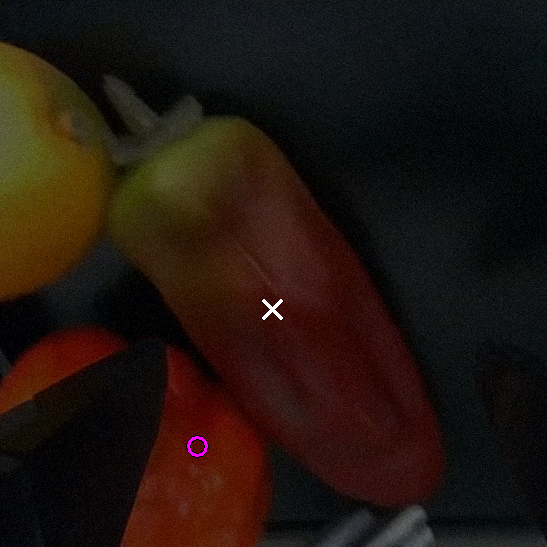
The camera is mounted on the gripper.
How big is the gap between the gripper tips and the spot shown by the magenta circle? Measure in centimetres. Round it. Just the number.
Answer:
4
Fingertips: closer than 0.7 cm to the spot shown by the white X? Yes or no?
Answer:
no
